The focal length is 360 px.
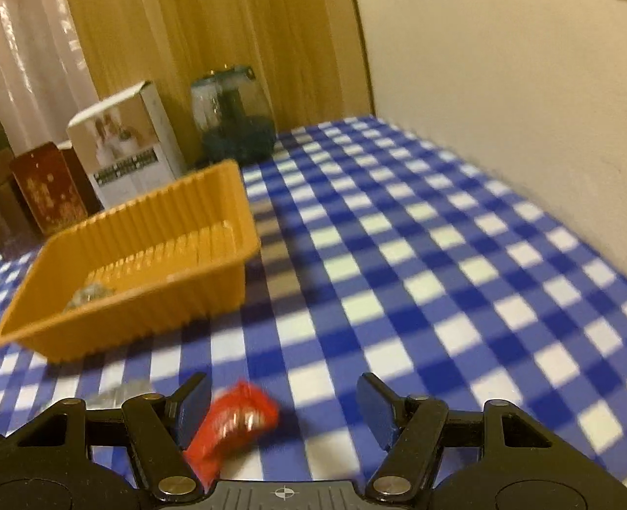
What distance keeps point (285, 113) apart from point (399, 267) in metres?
0.48

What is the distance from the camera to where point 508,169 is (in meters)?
0.40

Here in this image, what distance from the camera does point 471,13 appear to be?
340 millimetres

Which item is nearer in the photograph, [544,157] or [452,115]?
[544,157]

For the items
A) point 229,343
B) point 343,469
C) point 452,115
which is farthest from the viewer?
point 452,115

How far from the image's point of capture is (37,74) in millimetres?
1058

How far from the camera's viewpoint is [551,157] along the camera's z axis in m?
0.32

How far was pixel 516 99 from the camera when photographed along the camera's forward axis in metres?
0.34

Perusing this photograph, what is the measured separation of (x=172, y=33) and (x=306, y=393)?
2.053 feet

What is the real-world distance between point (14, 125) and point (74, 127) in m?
1.22

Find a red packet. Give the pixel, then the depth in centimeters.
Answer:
(235, 423), 18.6 centimeters

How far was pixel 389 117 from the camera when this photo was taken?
678 mm

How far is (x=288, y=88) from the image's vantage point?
2.145 ft

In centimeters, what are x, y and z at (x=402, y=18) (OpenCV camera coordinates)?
(14.8, -37.8, 48.4)

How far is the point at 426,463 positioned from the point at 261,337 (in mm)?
227

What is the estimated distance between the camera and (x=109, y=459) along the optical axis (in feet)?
0.62

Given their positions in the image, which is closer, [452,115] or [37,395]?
[37,395]

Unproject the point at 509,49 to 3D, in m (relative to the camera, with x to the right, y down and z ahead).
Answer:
(0.217, -0.230, 0.314)
